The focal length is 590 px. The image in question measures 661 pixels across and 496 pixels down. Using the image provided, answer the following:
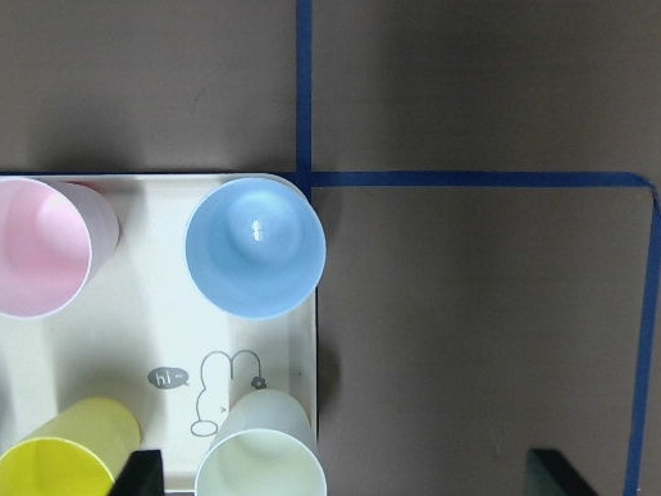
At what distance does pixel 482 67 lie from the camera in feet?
1.274

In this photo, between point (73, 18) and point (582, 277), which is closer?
point (73, 18)

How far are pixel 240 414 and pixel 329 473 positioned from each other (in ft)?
0.347

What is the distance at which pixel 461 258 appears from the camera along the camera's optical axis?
40.9 centimetres

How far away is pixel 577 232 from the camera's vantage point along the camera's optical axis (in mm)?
410

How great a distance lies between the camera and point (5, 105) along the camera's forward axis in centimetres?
37.8

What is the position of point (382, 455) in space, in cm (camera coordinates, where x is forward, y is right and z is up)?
(43.3, 3.7, -15.0)

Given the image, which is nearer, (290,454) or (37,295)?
(37,295)

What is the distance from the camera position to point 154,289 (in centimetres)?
40.2

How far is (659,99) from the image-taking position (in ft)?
1.302

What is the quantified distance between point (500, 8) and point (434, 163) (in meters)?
0.105

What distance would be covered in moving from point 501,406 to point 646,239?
152mm

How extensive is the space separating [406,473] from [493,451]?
0.065 meters

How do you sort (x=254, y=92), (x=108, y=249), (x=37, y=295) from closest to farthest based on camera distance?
1. (x=37, y=295)
2. (x=108, y=249)
3. (x=254, y=92)

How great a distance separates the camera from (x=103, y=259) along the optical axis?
1.157ft

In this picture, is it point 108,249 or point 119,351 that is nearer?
point 108,249

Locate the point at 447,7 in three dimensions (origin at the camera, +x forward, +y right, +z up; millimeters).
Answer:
(381, 74, 153)

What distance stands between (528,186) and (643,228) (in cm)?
8.5

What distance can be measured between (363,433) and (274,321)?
4.15 inches

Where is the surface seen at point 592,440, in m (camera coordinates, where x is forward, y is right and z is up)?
(0.437, 0.189, -0.139)

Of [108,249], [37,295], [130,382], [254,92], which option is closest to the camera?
[37,295]

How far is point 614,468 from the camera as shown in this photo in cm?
44.1

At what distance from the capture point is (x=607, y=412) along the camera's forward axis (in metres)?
0.433
